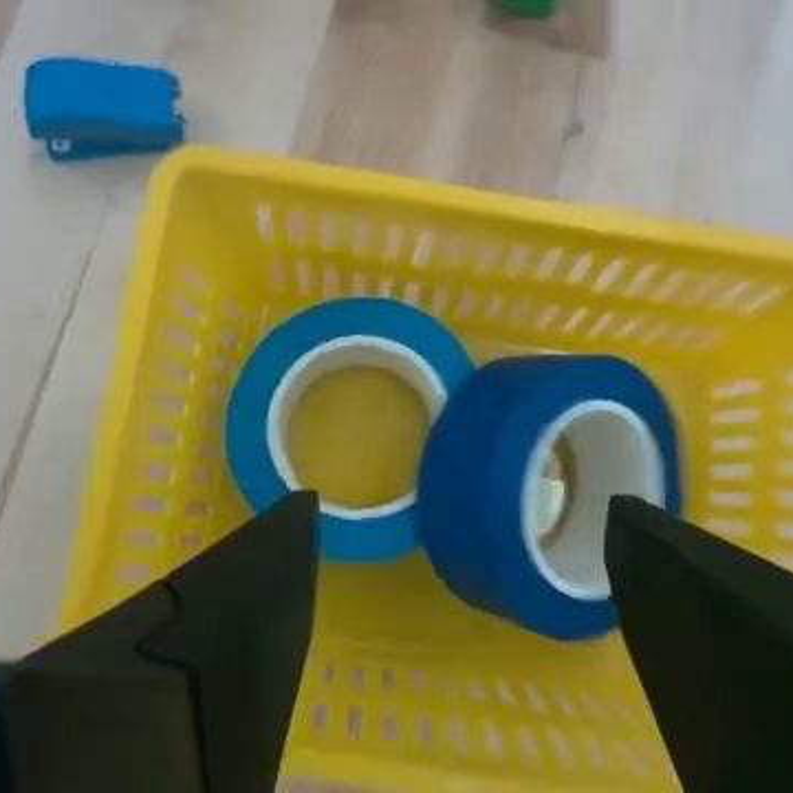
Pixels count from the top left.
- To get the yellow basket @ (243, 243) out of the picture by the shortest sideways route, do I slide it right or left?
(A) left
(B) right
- A
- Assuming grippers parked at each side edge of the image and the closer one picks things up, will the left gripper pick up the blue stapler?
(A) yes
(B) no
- A
